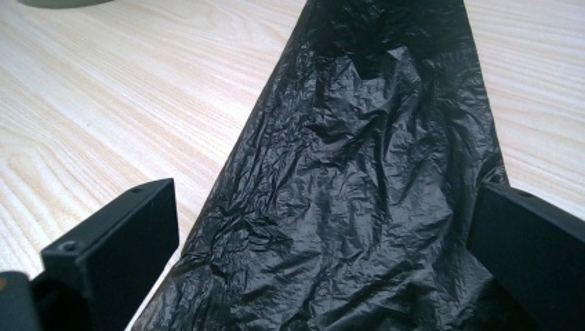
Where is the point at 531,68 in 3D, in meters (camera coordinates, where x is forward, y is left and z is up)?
(0.192, -0.156, 0.064)

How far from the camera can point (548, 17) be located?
22.8 cm

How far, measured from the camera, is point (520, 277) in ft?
0.249

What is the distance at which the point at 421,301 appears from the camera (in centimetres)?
10.9

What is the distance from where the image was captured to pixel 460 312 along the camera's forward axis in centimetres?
10.6

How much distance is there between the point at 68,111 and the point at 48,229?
0.283 ft

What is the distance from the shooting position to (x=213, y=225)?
132 mm

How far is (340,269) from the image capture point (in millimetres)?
118

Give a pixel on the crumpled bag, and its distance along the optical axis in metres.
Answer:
(345, 171), 0.148 metres

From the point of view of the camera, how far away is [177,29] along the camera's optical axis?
24.2 cm

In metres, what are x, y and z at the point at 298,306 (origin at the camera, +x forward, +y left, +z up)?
(0.111, -0.003, -0.052)

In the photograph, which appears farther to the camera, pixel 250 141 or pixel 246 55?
pixel 246 55

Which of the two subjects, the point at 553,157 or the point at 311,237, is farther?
the point at 553,157

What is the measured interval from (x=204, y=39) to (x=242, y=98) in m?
0.081

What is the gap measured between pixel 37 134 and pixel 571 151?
0.294 metres

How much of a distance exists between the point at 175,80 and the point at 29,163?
0.094 m

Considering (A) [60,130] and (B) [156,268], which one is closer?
(B) [156,268]

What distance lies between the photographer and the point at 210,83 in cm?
19.8
